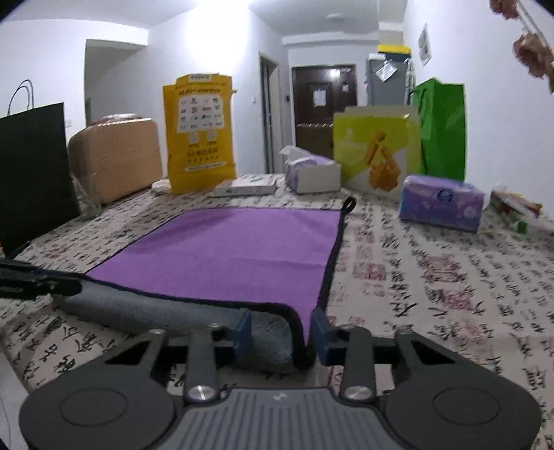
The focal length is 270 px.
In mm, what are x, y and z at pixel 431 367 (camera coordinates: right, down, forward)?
(43, 38, 56)

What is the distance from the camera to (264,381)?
139 millimetres

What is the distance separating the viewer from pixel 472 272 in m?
0.229

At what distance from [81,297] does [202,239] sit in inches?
7.15

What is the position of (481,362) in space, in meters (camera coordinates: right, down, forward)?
(0.141, 0.090, 0.124)

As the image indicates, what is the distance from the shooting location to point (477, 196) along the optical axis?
1.003 feet

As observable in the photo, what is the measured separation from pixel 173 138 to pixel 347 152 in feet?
1.373

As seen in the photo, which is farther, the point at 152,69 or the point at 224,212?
the point at 152,69

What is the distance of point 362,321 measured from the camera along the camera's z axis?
0.606ft

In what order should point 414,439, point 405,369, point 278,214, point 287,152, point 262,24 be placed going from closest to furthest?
point 414,439 < point 405,369 < point 278,214 < point 287,152 < point 262,24

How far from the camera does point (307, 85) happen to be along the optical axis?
4413 millimetres

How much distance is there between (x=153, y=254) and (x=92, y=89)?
472.3cm

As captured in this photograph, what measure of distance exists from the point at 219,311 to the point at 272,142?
4024mm

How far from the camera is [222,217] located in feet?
1.406

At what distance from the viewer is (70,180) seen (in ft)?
1.730

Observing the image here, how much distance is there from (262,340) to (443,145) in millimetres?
520

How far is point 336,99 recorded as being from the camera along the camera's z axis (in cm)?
435.1

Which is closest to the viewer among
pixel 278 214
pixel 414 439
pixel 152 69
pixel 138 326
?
pixel 414 439

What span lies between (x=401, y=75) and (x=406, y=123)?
2.803 metres

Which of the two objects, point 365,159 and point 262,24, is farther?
point 262,24

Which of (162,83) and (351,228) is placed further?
(162,83)

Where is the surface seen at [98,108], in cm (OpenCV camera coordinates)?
(-285.8, -195.7, 329.3)

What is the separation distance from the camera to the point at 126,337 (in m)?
0.174
